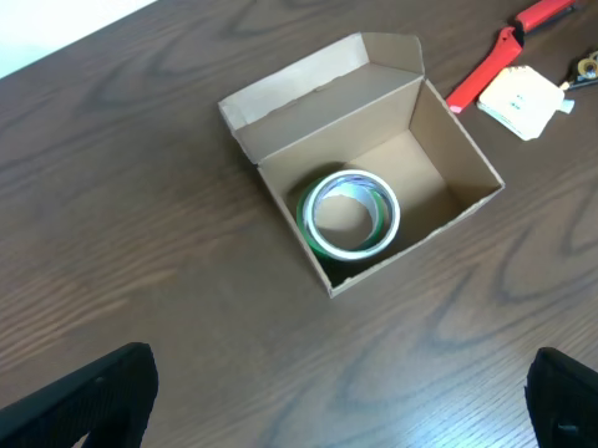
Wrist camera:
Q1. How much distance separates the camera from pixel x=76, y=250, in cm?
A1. 49.3 centimetres

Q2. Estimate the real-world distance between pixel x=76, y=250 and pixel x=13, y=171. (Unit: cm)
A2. 13.9 centimetres

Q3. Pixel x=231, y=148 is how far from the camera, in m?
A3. 0.508 metres

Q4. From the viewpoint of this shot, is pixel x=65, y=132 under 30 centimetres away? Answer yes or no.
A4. No

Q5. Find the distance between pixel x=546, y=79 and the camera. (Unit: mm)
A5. 491 millimetres

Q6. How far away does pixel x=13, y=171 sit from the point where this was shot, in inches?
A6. 20.8 inches

